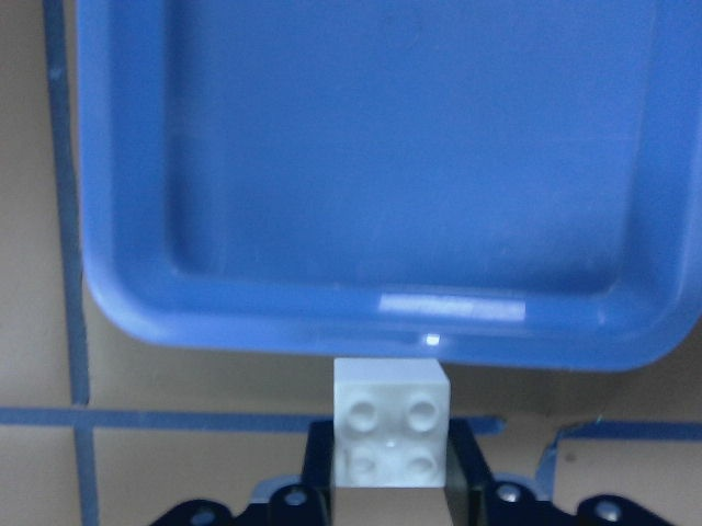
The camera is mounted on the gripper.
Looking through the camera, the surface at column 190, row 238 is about 23.9 centimeters away.
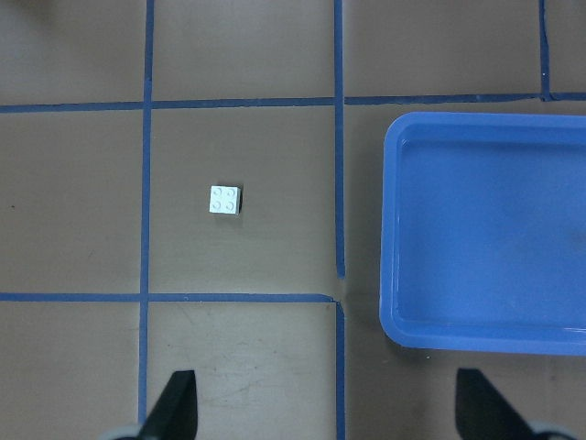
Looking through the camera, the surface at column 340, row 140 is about 52.3 centimeters away.
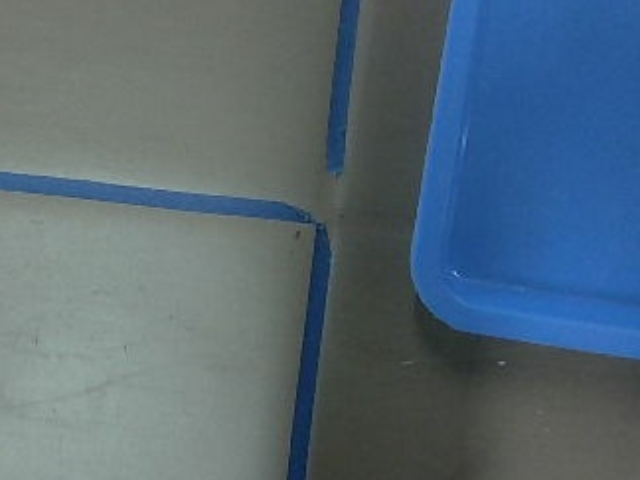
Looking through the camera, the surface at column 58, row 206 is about 49.5 centimeters away.
